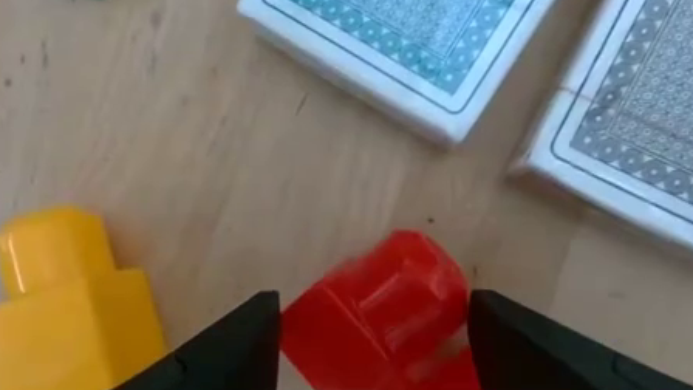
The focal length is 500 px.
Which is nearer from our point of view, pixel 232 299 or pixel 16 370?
pixel 16 370

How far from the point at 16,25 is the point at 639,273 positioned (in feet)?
0.61

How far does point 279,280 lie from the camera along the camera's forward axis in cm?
13.7

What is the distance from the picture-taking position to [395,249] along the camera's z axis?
0.375ft

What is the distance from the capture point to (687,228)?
0.12 meters

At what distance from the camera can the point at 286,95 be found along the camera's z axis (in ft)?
0.46

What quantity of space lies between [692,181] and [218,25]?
0.406ft

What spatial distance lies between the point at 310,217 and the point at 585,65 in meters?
0.08

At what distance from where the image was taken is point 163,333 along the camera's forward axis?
0.450ft

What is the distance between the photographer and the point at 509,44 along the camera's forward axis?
4.66 inches

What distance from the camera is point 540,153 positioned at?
4.63 inches

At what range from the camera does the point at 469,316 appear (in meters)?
0.11

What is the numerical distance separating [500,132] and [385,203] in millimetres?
35

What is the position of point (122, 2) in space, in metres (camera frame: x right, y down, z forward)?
(-0.064, -0.055, 0.143)

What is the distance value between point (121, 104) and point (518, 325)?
0.12 meters

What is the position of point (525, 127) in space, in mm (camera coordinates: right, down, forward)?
(47, -17, 135)

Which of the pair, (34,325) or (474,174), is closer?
(34,325)

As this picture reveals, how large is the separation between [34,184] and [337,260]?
9.1 centimetres

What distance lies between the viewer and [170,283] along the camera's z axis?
0.14m

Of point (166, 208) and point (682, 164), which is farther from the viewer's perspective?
point (166, 208)

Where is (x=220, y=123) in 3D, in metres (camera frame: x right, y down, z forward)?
(-0.035, -0.020, 0.140)
